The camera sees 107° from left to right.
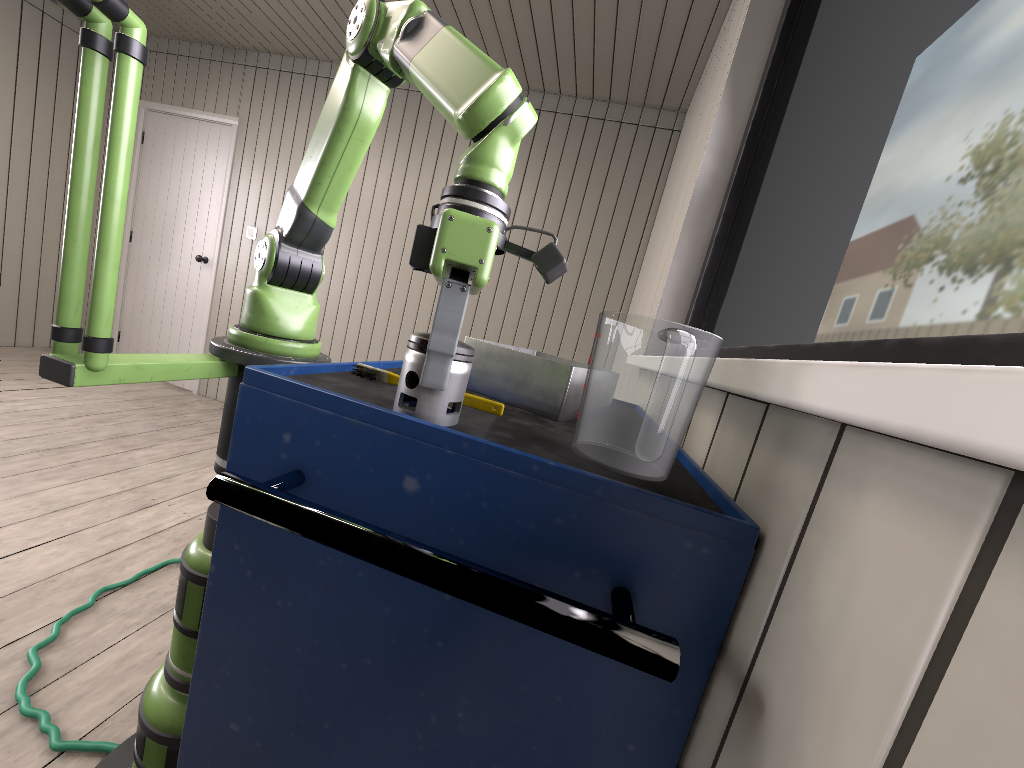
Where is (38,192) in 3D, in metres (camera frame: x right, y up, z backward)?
(-3.557, 1.439, -2.837)

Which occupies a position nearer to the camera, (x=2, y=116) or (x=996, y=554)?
(x=996, y=554)

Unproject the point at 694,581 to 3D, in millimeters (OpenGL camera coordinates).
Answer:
(139, -150, -287)

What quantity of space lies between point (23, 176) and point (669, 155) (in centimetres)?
449.6

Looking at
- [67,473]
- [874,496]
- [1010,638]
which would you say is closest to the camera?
[1010,638]

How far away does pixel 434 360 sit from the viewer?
0.317 meters

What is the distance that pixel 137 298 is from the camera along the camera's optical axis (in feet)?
9.809

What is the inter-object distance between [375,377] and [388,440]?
0.550ft

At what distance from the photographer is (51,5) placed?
2.658 meters

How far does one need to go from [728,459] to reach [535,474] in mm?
208

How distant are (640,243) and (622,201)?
10.60 inches

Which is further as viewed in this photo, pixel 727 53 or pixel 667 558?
pixel 727 53

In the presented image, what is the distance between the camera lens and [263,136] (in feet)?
8.719

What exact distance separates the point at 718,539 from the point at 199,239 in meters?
3.766

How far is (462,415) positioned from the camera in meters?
0.422

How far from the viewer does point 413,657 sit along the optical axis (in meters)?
0.341

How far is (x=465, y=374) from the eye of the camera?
0.349 metres

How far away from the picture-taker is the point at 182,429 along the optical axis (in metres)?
2.306

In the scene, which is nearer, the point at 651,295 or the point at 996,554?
the point at 996,554

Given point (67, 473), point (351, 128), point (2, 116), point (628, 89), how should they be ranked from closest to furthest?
point (351, 128) → point (67, 473) → point (628, 89) → point (2, 116)

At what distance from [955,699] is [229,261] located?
3628 millimetres

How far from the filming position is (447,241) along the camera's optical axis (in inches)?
11.44

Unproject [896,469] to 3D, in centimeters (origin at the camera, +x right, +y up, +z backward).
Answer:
(19.0, -4.2, -18.6)
